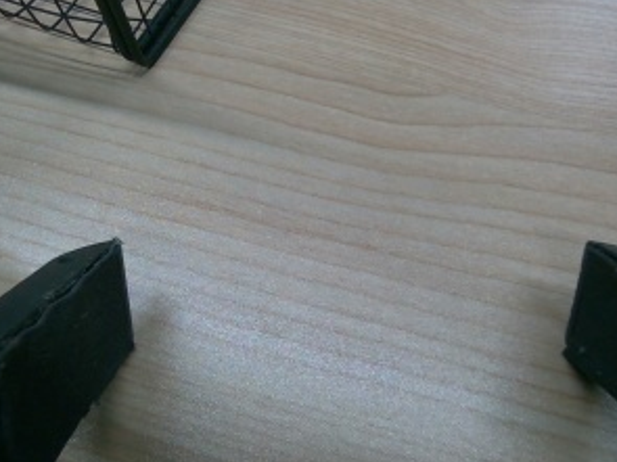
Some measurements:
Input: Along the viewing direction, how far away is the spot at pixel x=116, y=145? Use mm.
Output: Looks like 118 mm.
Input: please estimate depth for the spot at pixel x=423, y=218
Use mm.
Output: Estimated at 108 mm.
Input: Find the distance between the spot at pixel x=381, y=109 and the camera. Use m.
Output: Roughly 0.123 m.
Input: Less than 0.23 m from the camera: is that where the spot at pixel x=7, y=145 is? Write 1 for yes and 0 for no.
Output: 1
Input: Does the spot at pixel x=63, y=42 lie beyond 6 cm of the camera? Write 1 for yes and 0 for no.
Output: 1
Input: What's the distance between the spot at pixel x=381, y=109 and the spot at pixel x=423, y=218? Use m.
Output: That's roughly 0.034 m.
